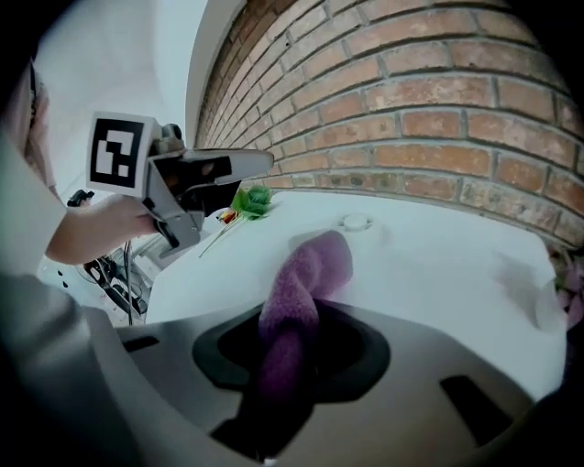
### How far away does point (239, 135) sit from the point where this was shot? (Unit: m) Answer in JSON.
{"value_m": 0.577}

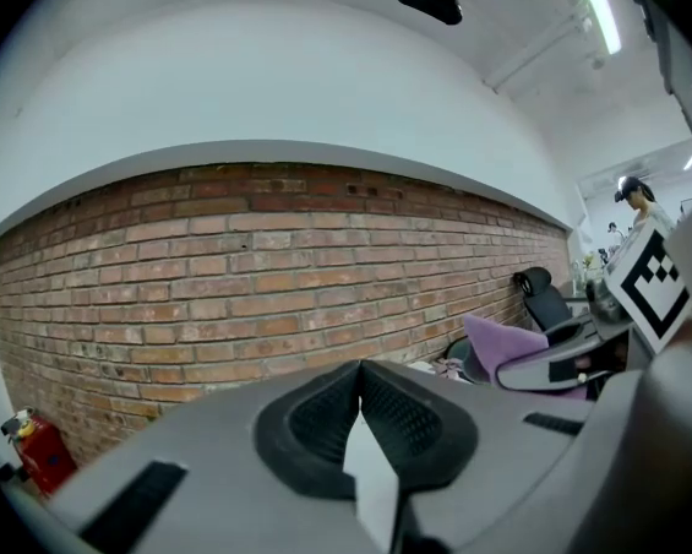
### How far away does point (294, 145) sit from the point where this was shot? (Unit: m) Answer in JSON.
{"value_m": 0.412}

